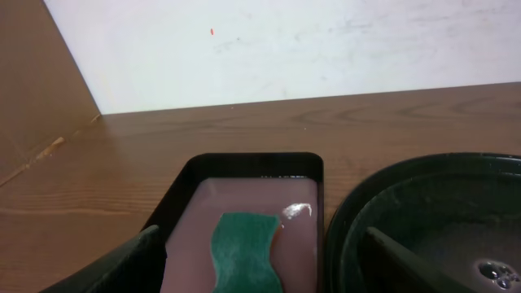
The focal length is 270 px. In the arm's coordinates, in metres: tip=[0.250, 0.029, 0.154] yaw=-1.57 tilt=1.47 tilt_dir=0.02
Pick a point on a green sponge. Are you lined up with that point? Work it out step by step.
Green sponge: at (245, 231)
Where the gripper would land if lowered vertically: below the picture
Gap right in the picture: about -0.034 m
Gap up in the picture: about 0.119 m
Picture right, in the arm's axes = (cos(yaw), sin(yaw)) = (cos(-1.57), sin(-1.57)) = (0.001, -1.000)
Picture up, in the arm's axes = (-sin(yaw), cos(yaw)) = (1.000, 0.001)
Move = gap right * picture right + gap up * picture up = -0.034 * (0.001, -1.000) + 0.119 * (1.000, 0.001) = (0.119, 0.034) m
Target = tip + move = (0.250, 0.029) + (0.119, 0.034) = (0.369, 0.063) m
Distance to move = sqrt(0.119^2 + 0.034^2) = 0.124 m
Lined up (within 0.02 m)? 0.124 >= 0.02, so no
